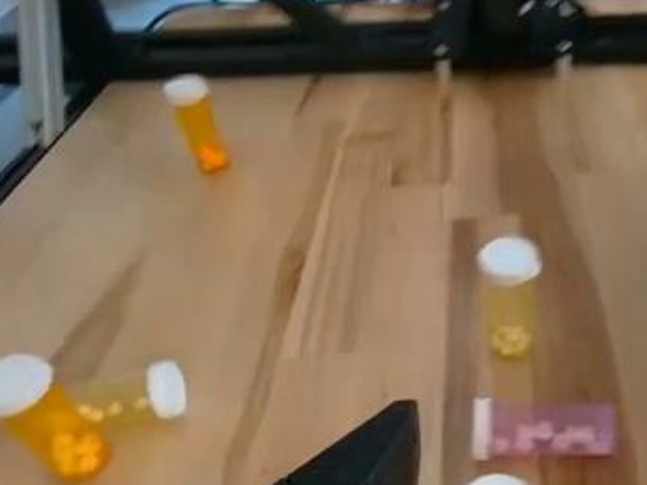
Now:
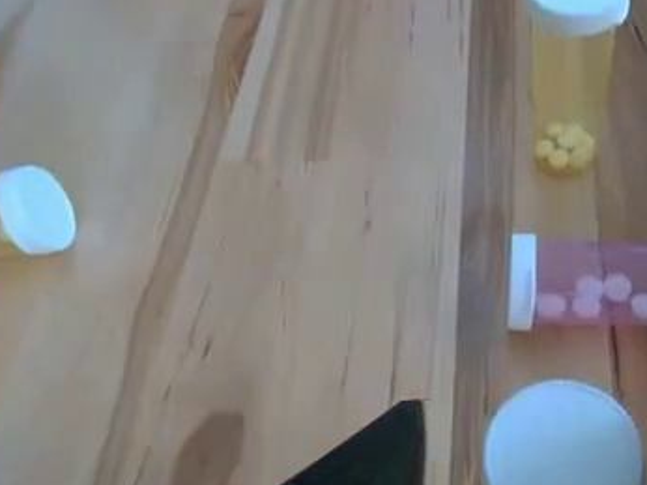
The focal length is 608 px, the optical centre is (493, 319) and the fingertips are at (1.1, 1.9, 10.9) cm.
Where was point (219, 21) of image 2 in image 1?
[277, 260]
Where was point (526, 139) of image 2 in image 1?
[485, 335]
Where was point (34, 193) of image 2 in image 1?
[168, 378]
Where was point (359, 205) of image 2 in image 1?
[378, 381]
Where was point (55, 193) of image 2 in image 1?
[178, 378]
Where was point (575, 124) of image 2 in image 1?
[517, 327]
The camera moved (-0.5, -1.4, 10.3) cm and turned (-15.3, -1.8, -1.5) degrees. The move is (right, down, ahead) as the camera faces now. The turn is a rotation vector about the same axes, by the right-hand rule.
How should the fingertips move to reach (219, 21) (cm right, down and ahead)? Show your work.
In image 1: (277, 260)
Lens distortion: small
Without the rotation = (277, 260) rotated by (15.3, 1.8, 1.5) degrees = (289, 83)
Shift in x = 289 - 219 = 70 px
Pixels from centre = 289 - 493 = -204 px
Depth = (focal length * move right - pixels from centre * move ahead) / shift = (608 * (-0.5) - (-204) * 10.3) / 70 = (-304 - (-2101.2)) / 70 = 1797.2 / 70 = 25.7 cm
Right of the camera ~ -11.7 cm
Down from the camera ~ -12.7 cm
From the fingertips = (right, down, depth) - fingertips = (-11.7, -12.7, 25.7) - (1.1, 1.9, 10.9) = (-12.8, -14.6, 14.8) cm
Between the fingers? no
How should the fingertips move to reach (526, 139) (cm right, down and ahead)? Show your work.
In image 1: (485, 335)
Lens distortion: small
Without the rotation = (485, 335) rotated by (15.3, 1.8, 1.5) degrees = (506, 170)
Shift in y = 170 - 139 = 31 px
Pixels from centre = 170 - 319 = -149 px
Depth = (focal length * move down - pixels from centre * move ahead) / shift = (608 * (-1.4) - (-149) * 10.3) / 31 = (-851.2 - (-1534.7)) / 31 = 683.5 / 31 = 22.0 cm
Right of the camera = (x - centre x) * depth / focal length = (526 - 493) * 22.0 / 608 = 1.2 cm
Down from the camera = (y - centre y) * depth / focal length = (139 - 319) * 22.0 / 608 = -6.5 cm
From the fingertips = (right, down, depth) - fingertips = (1.2, -6.5, 22.0) - (1.1, 1.9, 10.9) = (0.1, -8.4, 11.1) cm
Between the fingers? no
